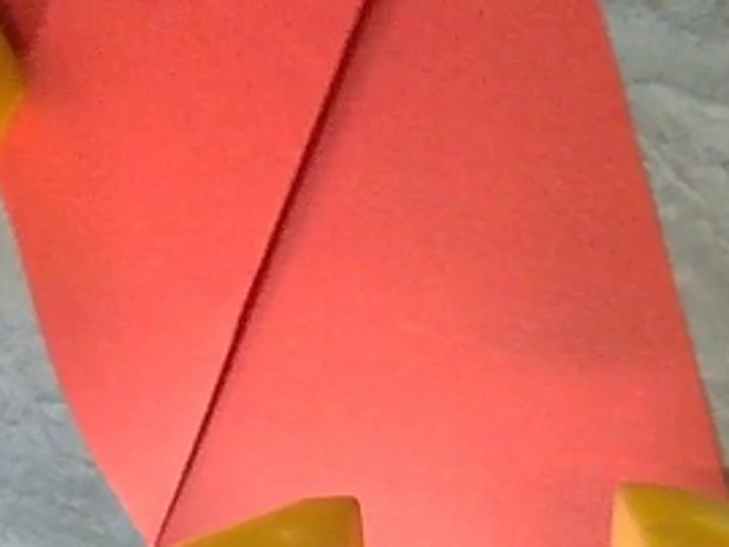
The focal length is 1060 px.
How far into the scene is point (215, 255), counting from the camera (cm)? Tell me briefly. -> From the lens, point (215, 255) is about 12.9 cm away.
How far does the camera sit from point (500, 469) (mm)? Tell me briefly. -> The camera sees point (500, 469) at a depth of 117 mm.
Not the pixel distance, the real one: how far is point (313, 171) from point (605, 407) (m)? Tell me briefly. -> The distance from point (313, 171) to point (605, 407) is 0.038 m.
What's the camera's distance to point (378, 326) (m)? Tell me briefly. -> From where the picture was taken, point (378, 326) is about 0.117 m away.
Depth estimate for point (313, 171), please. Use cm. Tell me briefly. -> Along the camera's viewing axis, point (313, 171) is 11.1 cm out.
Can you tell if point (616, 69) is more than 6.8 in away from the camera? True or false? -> False.
